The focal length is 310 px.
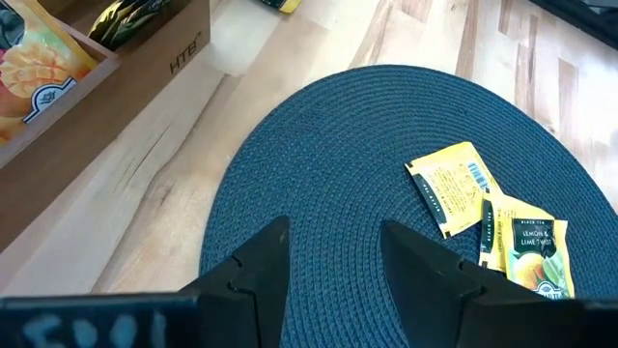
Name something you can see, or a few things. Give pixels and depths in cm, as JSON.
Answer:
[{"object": "orange packet", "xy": [34, 60], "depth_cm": 15.1}]

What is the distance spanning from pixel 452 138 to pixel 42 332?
295 millimetres

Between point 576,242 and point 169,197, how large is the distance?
1.107 feet

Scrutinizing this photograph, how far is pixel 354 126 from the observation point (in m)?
0.26

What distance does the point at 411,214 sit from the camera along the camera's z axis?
240mm

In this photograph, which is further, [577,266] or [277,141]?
[577,266]

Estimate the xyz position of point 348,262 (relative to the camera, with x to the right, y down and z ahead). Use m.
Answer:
(0.025, 0.058, 0.212)

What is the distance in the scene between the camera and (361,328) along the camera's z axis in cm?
19.8

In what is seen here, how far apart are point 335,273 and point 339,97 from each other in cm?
14.2

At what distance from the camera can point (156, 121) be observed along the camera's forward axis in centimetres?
21.3

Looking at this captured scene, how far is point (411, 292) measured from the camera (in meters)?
0.08

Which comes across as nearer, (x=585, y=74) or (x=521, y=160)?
(x=521, y=160)

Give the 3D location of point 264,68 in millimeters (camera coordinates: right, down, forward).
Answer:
(-39, -89, 254)

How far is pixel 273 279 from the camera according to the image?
75 mm

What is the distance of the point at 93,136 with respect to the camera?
181 millimetres

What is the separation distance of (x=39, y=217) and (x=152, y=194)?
5.9cm

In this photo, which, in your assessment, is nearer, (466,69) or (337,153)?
(337,153)

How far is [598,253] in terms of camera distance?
275 millimetres
